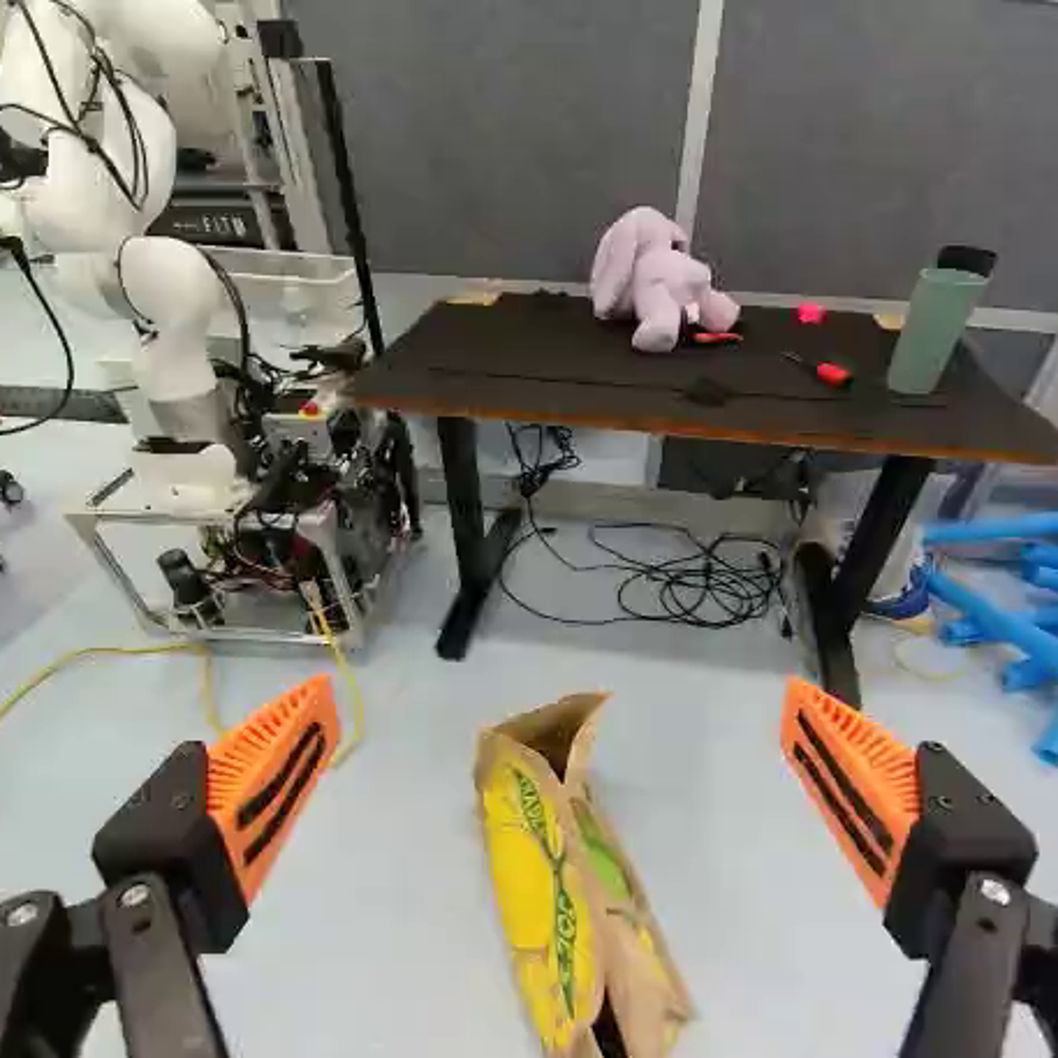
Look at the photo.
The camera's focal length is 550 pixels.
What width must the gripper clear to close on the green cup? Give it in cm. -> 8.7 cm.
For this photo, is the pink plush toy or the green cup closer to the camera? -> The green cup.
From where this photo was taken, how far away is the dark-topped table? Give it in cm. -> 94.7 cm.
